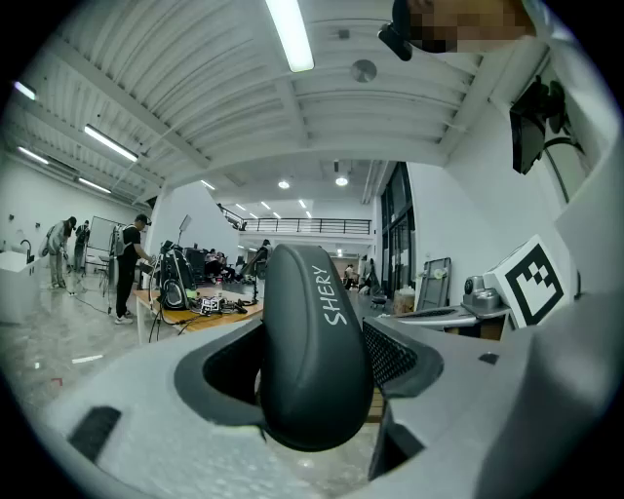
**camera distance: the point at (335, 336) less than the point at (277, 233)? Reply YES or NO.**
YES

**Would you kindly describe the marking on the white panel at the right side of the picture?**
A black-and-white square marker pattern.

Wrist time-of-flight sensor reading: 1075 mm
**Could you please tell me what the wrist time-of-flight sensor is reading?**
The wrist time-of-flight sensor is reading 1075 mm.

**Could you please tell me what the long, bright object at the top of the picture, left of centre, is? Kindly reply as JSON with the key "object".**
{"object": "ceiling light"}

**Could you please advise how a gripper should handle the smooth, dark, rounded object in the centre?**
Grip its sides gently and evenly.

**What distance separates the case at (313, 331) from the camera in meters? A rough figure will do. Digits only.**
0.1

